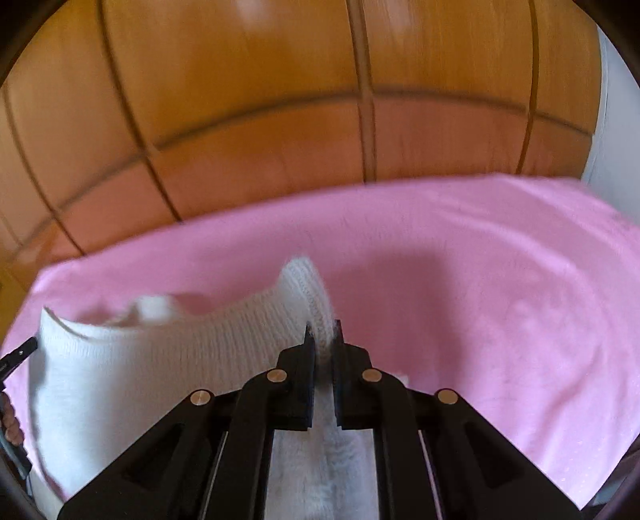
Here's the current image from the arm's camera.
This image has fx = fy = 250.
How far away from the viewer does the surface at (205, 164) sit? Depth: 13.1 inches.
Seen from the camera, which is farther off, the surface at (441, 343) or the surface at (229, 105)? The surface at (229, 105).
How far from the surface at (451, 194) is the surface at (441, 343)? I get 10.4 inches.
